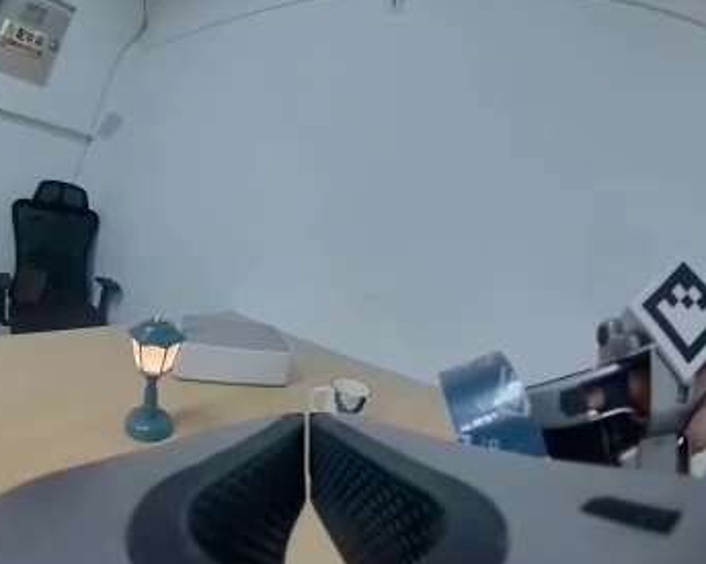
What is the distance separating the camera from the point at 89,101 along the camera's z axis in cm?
130.6

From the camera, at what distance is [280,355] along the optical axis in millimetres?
664

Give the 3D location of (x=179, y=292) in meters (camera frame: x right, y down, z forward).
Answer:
(-0.788, 0.058, 1.273)

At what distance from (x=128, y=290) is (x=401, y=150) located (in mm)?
1531

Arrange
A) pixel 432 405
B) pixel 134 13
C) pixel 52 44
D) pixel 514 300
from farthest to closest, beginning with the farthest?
1. pixel 134 13
2. pixel 52 44
3. pixel 514 300
4. pixel 432 405

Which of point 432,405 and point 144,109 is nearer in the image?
point 432,405

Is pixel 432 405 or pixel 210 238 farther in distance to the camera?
pixel 210 238

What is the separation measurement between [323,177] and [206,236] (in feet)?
1.911

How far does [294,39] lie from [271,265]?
3.133 ft

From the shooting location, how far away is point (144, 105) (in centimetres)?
136.5

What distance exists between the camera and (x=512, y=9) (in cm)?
79.6

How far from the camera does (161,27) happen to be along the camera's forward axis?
134.2 centimetres

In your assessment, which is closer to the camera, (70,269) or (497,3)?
(497,3)

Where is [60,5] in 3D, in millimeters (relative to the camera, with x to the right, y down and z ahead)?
(-1650, -1632, 882)

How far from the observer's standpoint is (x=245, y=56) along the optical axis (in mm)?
1128

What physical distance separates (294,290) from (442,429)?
65.7 centimetres

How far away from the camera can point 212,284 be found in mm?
1206

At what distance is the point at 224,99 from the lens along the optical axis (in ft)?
3.836

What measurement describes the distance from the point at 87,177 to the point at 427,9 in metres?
2.078

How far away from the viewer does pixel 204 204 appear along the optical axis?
47.70 inches

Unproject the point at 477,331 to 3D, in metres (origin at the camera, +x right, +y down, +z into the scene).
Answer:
(0.366, 0.147, 0.903)

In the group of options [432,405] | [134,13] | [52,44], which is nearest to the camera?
[432,405]

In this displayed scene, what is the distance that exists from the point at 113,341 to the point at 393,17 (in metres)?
1.397
